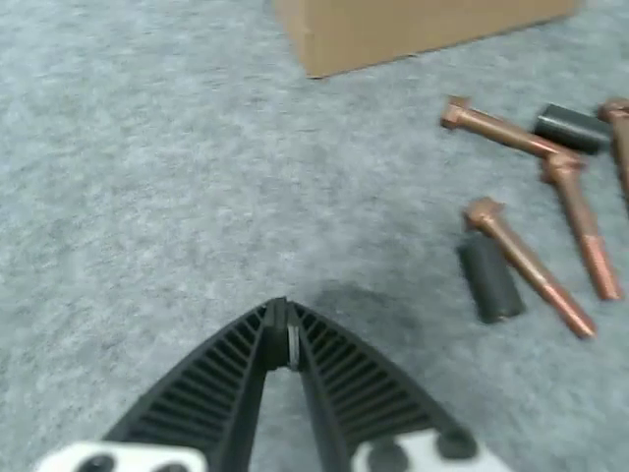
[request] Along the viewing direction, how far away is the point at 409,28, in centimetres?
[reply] Close to 25.0 cm.
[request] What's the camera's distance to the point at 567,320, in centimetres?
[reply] Approximately 19.0 cm.
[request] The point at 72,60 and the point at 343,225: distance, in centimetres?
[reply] Approximately 19.5 cm.
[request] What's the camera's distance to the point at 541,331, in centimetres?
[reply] It's about 19.2 cm away.
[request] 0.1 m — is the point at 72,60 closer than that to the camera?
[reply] No.
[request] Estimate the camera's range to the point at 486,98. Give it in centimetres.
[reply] Close to 25.5 cm.
